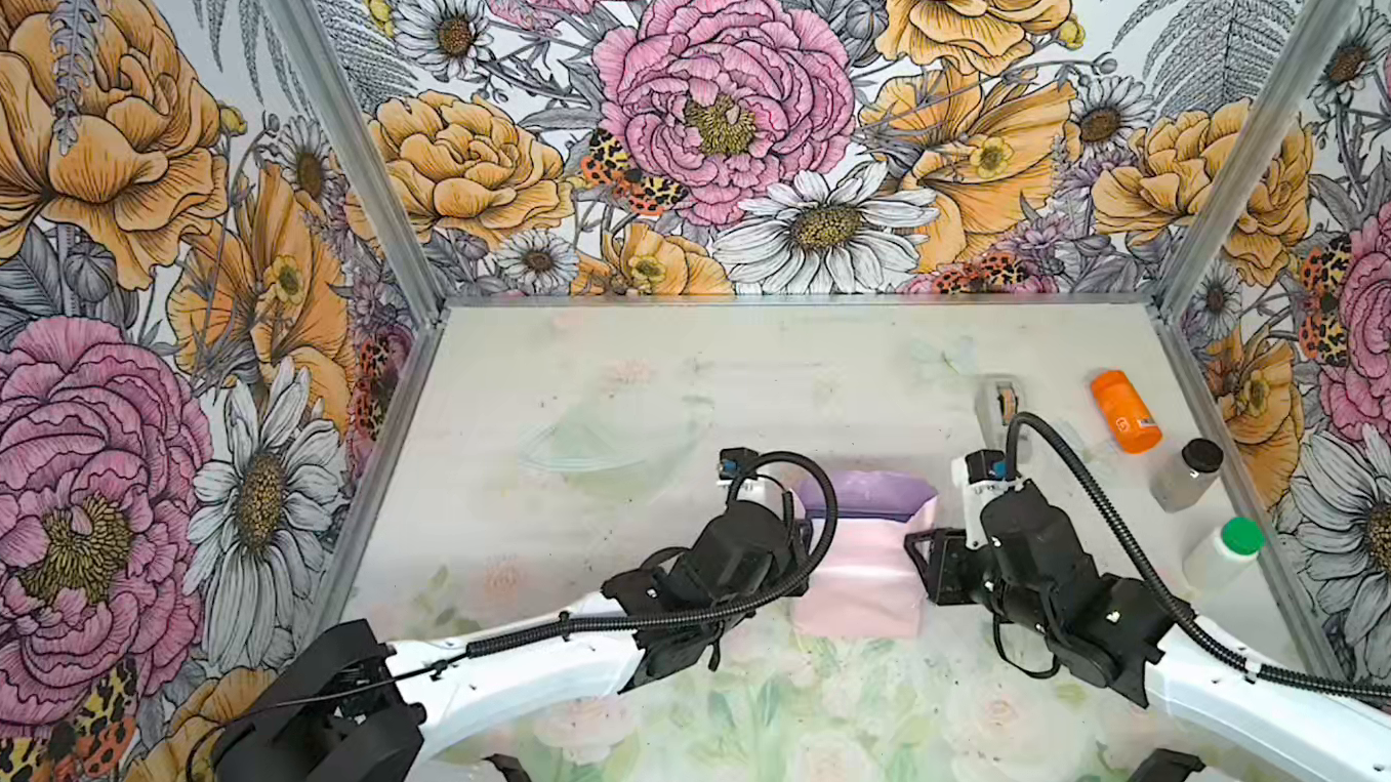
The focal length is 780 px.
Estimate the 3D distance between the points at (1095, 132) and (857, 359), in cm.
45.3
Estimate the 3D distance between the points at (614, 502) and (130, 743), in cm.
51.1
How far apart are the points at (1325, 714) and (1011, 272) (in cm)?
86.9
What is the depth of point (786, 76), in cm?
100.8
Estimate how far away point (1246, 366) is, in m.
1.10
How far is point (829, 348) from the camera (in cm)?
120.6
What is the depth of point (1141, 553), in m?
0.54
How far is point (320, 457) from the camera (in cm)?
98.8
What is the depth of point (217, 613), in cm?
79.8
